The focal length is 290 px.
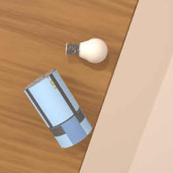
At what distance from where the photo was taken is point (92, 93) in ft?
0.87

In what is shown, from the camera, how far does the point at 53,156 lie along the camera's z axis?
0.906 feet

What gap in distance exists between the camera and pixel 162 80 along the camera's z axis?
1.07 m

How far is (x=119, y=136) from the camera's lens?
110.9 cm
